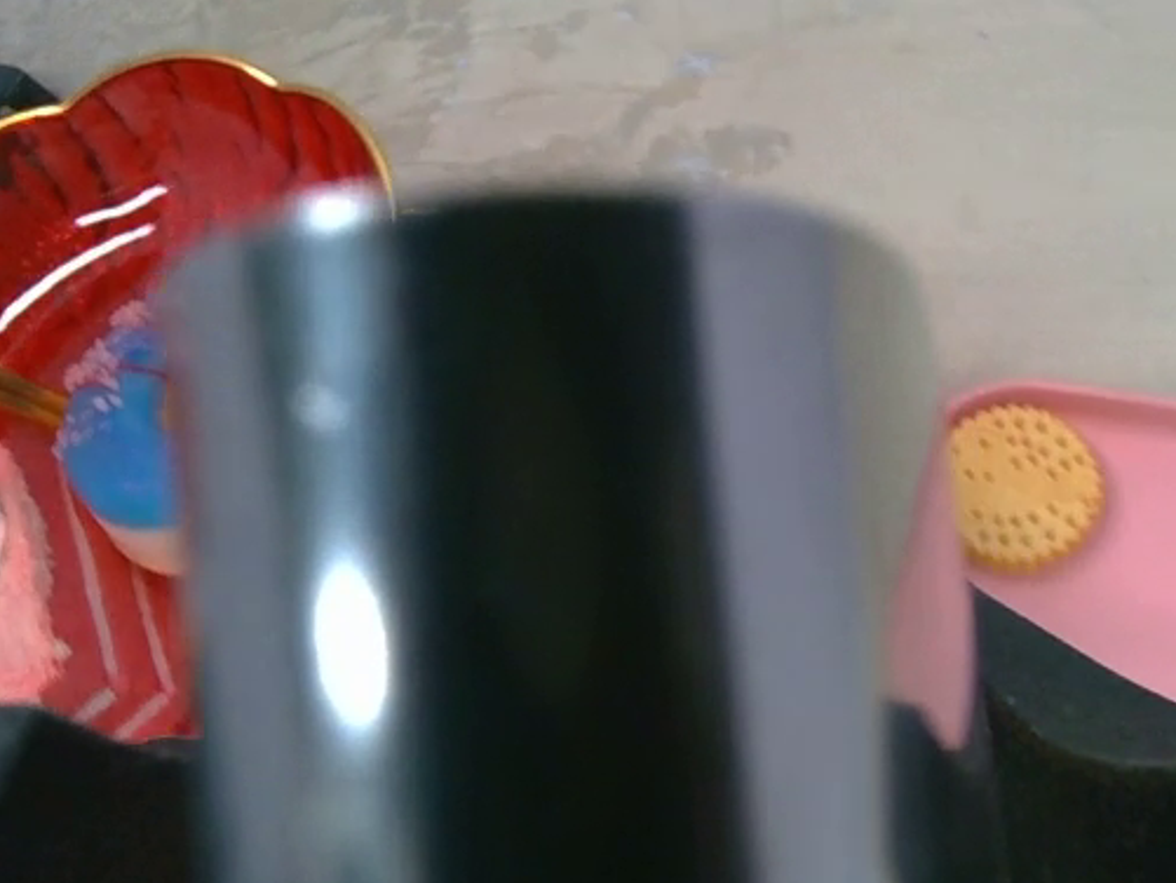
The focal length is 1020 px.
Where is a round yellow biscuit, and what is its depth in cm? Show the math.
Pixel: (1024, 482)
Endpoints: (1019, 405), (1037, 569)
Size in the image = √((1037 - 1019)² + (569 - 405)²) = 165 px
True size ≈ 4.8 cm
Distance = focal length × true size / size in the image = 1020 × 4.8 / 165 = 29.7 cm
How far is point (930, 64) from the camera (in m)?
0.37
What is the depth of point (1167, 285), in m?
0.31
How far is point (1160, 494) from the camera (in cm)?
28.4
